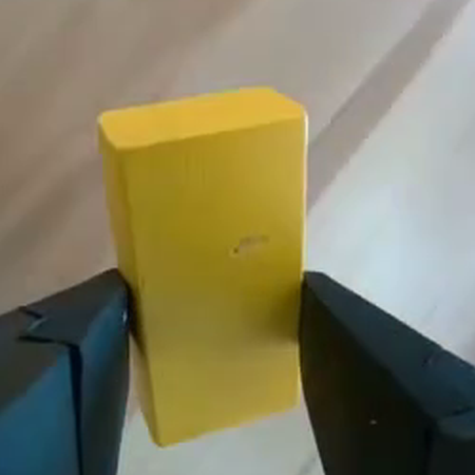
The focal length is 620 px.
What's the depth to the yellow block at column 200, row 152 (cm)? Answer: Roughly 8.5 centimeters.
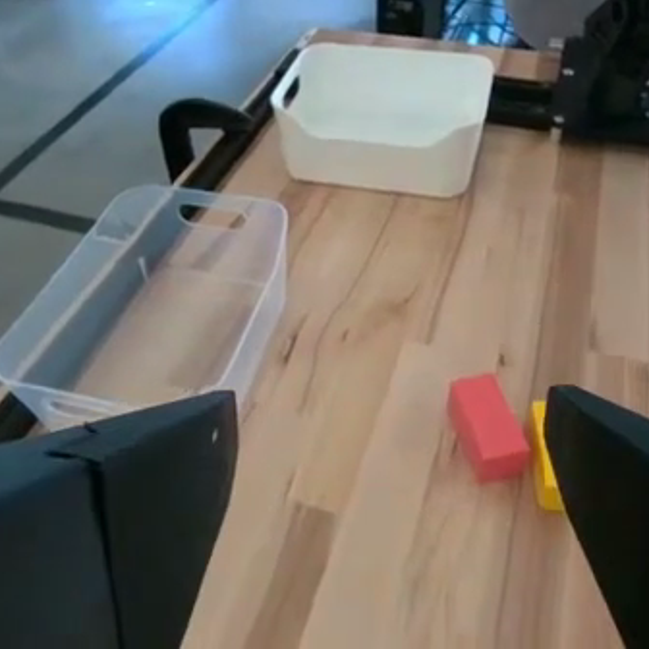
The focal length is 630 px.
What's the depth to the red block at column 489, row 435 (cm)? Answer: Roughly 38.4 centimeters.
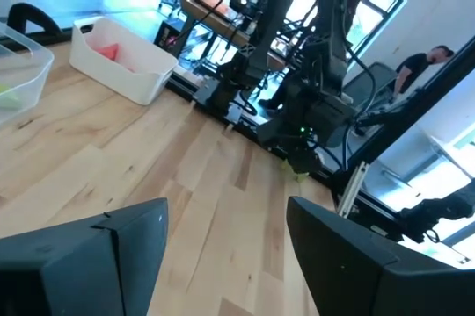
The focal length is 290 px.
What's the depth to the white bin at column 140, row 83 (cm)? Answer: Roughly 55.3 centimeters.
